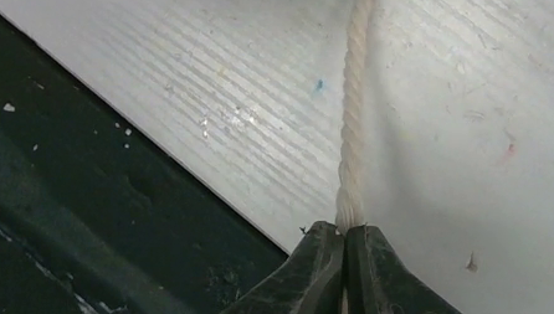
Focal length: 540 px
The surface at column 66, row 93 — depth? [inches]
~7.9in.
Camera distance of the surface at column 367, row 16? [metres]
~0.170m.
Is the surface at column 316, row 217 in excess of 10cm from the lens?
Yes.
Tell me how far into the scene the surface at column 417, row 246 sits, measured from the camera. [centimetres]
~17.5cm.
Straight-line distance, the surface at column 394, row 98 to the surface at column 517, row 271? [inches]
~2.7in.
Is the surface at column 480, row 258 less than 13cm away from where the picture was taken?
No.
